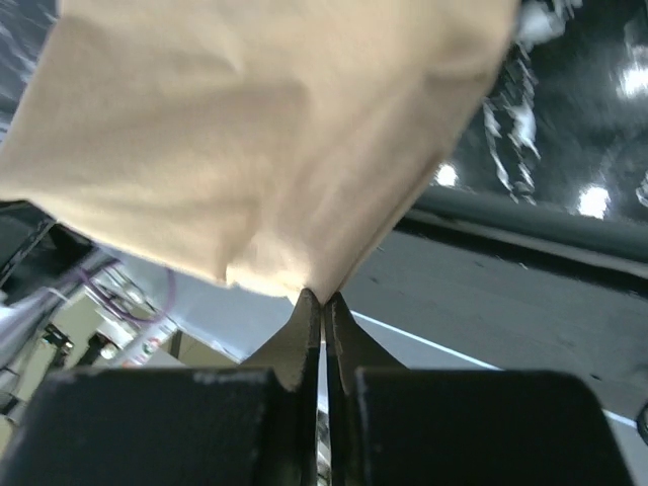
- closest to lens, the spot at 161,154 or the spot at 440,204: the spot at 161,154
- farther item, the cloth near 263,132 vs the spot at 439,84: the cloth near 263,132
